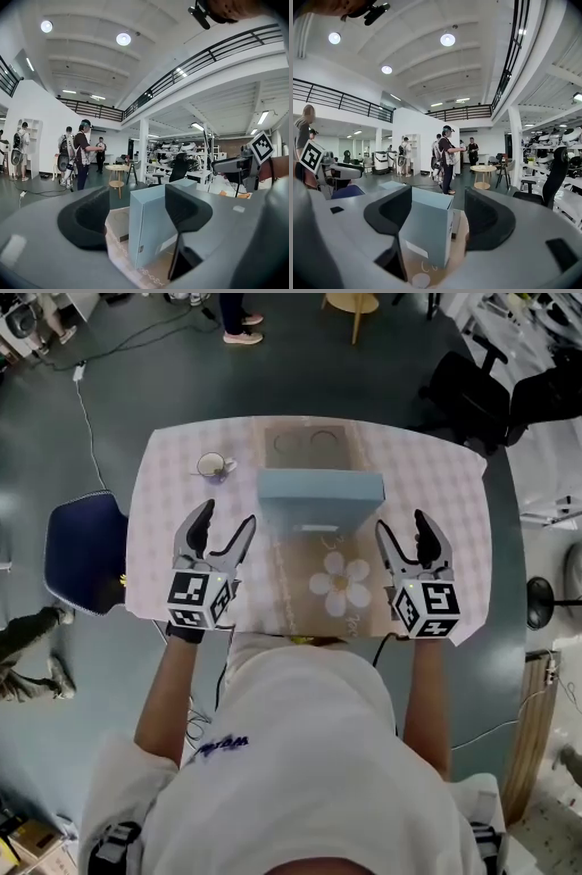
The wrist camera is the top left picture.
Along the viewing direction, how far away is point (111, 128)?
15.5 ft
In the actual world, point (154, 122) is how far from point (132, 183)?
9.3 ft
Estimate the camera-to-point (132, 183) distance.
8.8 ft
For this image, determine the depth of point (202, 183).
4.4 ft
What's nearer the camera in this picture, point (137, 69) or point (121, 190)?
Point (121, 190)
